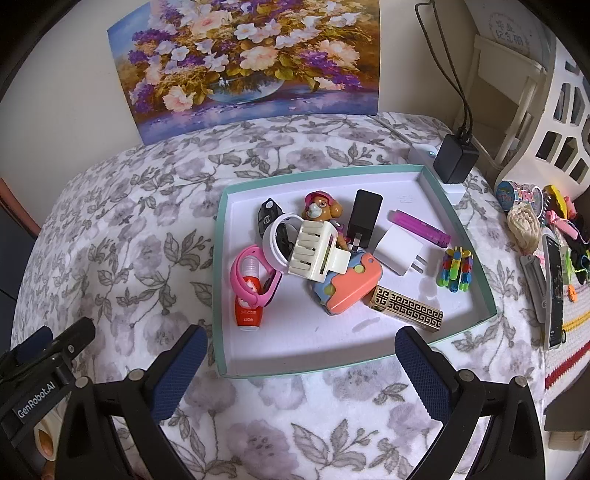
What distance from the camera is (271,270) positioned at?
23.7 centimetres

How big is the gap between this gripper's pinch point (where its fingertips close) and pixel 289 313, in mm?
97

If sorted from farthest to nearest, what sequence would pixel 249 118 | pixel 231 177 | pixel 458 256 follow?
pixel 249 118 > pixel 231 177 > pixel 458 256

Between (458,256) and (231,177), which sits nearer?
(458,256)

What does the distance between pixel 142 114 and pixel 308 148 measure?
44.3 centimetres

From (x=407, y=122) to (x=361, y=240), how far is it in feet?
1.195

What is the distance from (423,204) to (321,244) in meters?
0.192

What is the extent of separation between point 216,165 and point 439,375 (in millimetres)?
398

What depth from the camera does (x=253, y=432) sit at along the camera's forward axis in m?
0.170

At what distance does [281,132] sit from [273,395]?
1.383 ft

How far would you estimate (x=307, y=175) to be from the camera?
28.3cm

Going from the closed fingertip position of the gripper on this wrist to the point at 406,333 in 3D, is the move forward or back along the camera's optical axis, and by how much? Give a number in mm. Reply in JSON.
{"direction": "back", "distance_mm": 37}

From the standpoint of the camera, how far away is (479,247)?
24.2 centimetres

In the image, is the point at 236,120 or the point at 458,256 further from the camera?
the point at 236,120

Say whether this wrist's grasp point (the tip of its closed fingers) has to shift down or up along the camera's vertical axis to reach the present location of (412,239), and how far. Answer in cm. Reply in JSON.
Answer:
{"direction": "up", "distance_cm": 5.9}

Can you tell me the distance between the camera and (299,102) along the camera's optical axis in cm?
39.2

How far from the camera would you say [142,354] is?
0.210 meters

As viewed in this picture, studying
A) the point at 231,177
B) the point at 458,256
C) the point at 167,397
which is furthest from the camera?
the point at 231,177

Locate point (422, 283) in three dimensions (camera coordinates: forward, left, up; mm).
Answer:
(226, -138, -26)

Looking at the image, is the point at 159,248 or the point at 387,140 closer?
the point at 159,248

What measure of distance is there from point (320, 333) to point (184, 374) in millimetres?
155

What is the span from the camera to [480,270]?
0.200m

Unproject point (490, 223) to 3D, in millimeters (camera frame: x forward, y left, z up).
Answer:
(259, -300, 57)

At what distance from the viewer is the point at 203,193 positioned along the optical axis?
316mm

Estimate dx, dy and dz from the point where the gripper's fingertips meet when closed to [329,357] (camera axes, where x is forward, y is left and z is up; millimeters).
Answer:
(72, -28, -56)

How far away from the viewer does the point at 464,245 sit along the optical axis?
0.225m

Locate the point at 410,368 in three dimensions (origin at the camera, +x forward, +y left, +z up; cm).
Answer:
(8.4, -5.0, -4.8)
